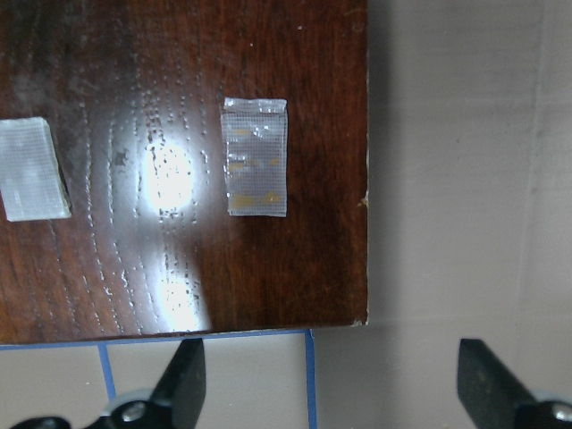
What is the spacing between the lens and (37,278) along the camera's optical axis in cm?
23.0

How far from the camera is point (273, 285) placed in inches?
9.32

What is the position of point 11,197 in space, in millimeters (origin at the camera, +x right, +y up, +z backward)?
(-146, 8, -215)

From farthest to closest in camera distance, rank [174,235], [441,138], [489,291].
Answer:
[489,291]
[441,138]
[174,235]

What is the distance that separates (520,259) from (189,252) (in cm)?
37.9

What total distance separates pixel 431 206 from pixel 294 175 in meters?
0.258

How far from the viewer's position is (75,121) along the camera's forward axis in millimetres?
209

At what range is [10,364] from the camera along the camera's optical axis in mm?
481

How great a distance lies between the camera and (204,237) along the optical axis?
229 millimetres

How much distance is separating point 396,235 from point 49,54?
34.7 centimetres

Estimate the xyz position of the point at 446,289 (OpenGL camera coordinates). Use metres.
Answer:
(0.170, -0.084, -0.464)

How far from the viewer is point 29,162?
21.1 centimetres

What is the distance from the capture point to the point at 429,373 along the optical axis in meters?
0.498

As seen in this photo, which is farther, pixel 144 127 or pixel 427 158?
pixel 427 158

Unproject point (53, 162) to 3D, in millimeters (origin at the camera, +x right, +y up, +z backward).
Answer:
(-122, 26, -212)

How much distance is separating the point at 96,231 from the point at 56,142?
1.95 inches

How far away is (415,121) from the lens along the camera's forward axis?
0.409 m

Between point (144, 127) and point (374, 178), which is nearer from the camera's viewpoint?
point (144, 127)

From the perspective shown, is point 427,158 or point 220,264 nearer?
point 220,264

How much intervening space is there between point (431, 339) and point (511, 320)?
0.308 feet

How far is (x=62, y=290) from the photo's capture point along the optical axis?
23.3 cm

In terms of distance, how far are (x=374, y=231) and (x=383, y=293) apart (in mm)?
75

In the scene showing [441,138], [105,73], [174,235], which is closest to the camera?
[105,73]
